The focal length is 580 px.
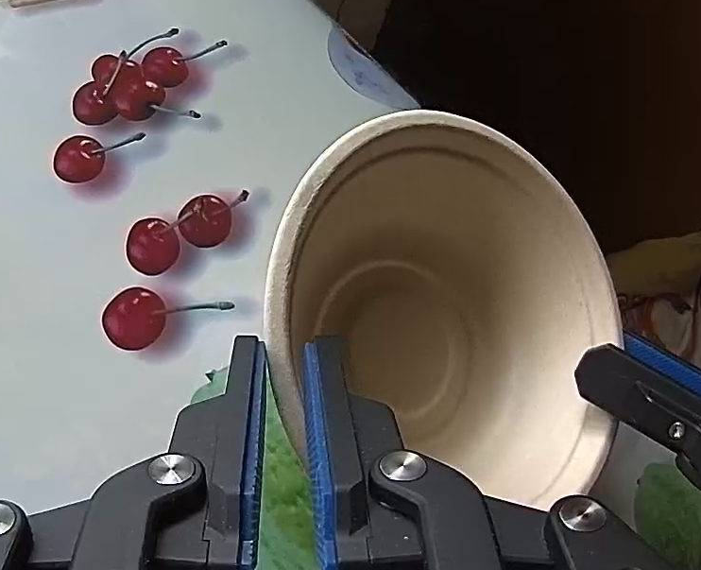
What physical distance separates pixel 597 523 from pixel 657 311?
2.883 ft

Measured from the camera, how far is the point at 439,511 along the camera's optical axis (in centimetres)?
7.5

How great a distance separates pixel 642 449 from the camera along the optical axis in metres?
0.248

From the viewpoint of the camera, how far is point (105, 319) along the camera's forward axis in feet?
0.527

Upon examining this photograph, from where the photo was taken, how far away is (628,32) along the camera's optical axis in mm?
691

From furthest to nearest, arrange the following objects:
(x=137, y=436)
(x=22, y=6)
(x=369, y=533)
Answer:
(x=22, y=6)
(x=137, y=436)
(x=369, y=533)

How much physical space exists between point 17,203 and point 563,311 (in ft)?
0.597

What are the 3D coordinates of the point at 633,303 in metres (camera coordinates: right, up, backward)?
(0.432, -0.040, -0.813)

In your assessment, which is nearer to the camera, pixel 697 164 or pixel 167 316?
pixel 167 316

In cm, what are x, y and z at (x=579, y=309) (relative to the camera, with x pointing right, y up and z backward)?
(7.8, -1.0, -18.7)

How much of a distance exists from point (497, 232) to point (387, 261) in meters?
0.039

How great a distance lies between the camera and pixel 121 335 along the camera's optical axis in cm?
16.2

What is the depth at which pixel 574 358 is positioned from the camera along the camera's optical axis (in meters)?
0.185

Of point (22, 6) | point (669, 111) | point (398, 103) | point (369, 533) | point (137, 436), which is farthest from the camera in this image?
point (669, 111)

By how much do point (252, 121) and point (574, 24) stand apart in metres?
0.705

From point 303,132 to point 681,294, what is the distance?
87.8 centimetres

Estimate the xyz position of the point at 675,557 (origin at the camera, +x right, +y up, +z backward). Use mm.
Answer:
(165, -140, -235)

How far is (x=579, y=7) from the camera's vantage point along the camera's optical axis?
0.712 metres

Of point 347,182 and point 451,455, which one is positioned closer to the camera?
point 347,182

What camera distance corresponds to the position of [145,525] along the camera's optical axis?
0.069 metres

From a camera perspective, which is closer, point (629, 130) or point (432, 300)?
point (432, 300)

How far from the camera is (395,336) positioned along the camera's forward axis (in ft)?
0.635
